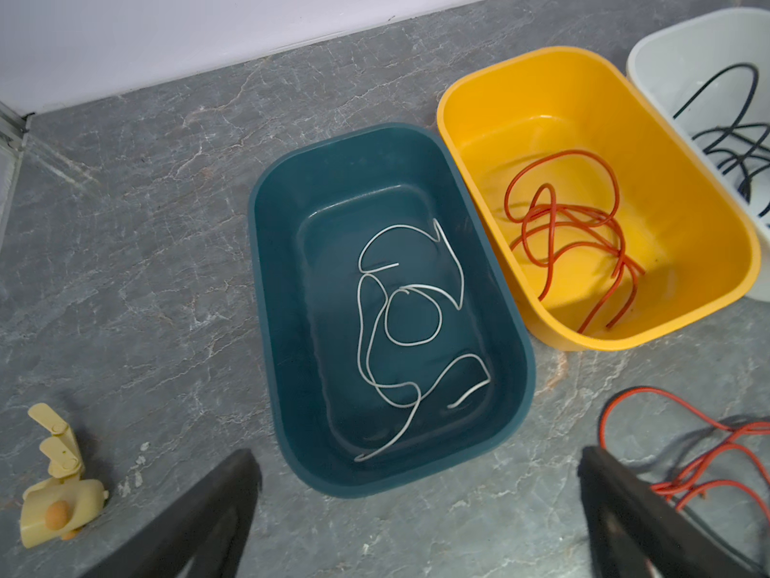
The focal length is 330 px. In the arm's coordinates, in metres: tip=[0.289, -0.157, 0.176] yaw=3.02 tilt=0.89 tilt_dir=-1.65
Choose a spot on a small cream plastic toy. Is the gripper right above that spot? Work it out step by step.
Small cream plastic toy: pixel (57, 500)
Where the gripper would land: (417, 457)
Error right in the image ≈ -0.247 m
Error up in the image ≈ -0.025 m
Image right, in the arm's axes = (cos(yaw), sin(yaw)) = (cos(3.02), sin(3.02)) = (-0.993, 0.121)
Image up, in the arm's axes = (-sin(yaw), cos(yaw)) = (-0.121, -0.993)
Move = error right × image right + error up × image up = -0.247 × (-0.993, 0.121) + (-0.025) × (-0.121, -0.993) = (0.248, -0.005) m
New position = tip + move = (0.289, -0.157) + (0.248, -0.005) = (0.537, -0.162) m
Distance to move = √(0.248² + (-0.005)²) = 0.248 m
Lined up (within 0.02 m)? 0.248 ≥ 0.02, so no
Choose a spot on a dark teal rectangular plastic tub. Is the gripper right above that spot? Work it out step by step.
Dark teal rectangular plastic tub: pixel (288, 300)
Where the gripper would land: (417, 457)
Error right in the image ≈ -0.103 m
Error up in the image ≈ 0.104 m
Image right, in the arm's axes = (cos(yaw), sin(yaw)) = (cos(3.02), sin(3.02)) = (-0.993, 0.121)
Image up, in the arm's axes = (-sin(yaw), cos(yaw)) = (-0.121, -0.993)
Move = error right × image right + error up × image up = -0.103 × (-0.993, 0.121) + 0.104 × (-0.121, -0.993) = (0.090, -0.116) m
New position = tip + move = (0.289, -0.157) + (0.090, -0.116) = (0.379, -0.273) m
Distance to move = √(0.090² + (-0.116)²) = 0.147 m
Lined up (within 0.02 m)? 0.147 ≥ 0.02, so no
